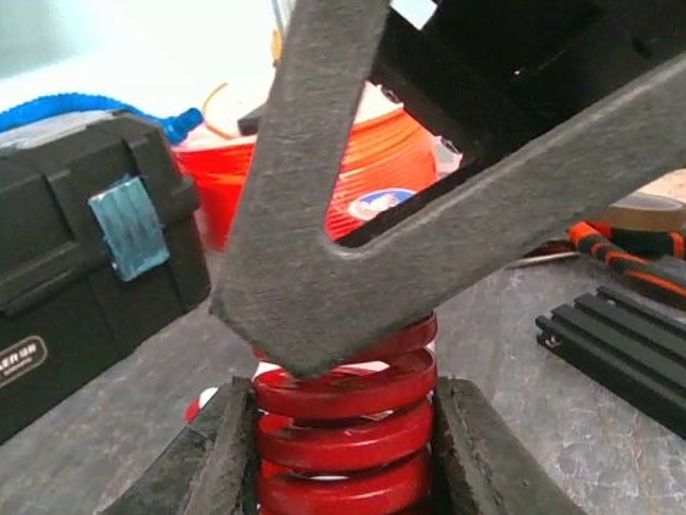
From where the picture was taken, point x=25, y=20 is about 57 cm away.
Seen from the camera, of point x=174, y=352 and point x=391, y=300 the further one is point x=174, y=352.
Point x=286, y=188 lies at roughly 7 cm from the camera.
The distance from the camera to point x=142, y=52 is 68 cm.
